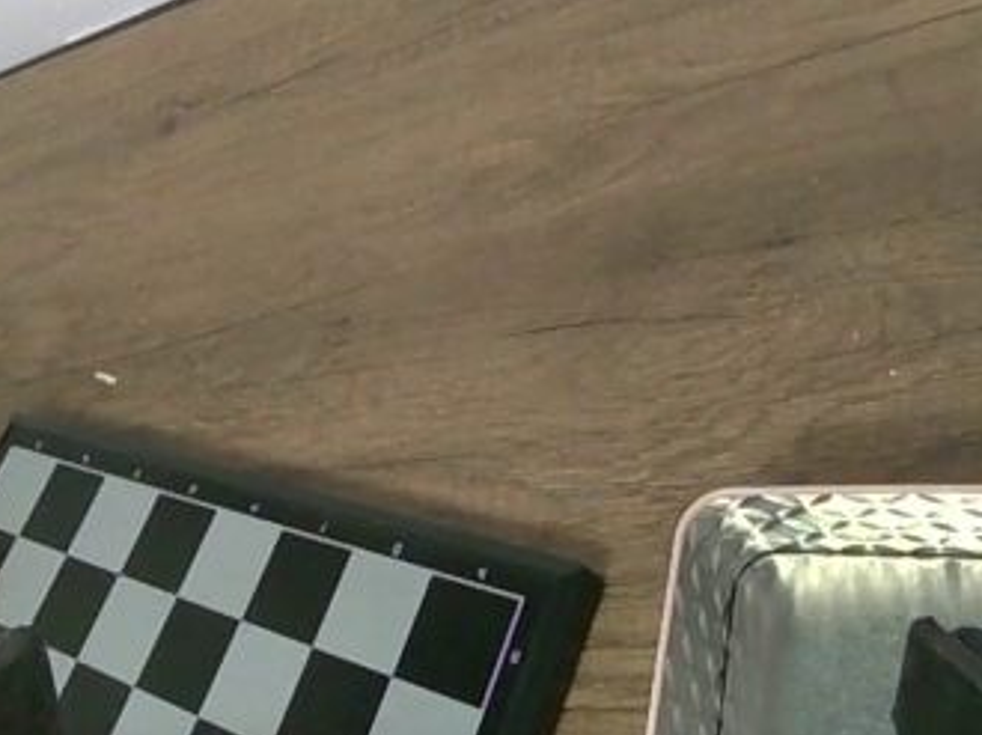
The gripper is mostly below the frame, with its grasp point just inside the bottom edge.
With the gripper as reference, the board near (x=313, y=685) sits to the left.
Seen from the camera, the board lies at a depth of 34.7 cm.
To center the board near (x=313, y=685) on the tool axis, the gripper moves 4.7 cm left and 18.5 cm down.
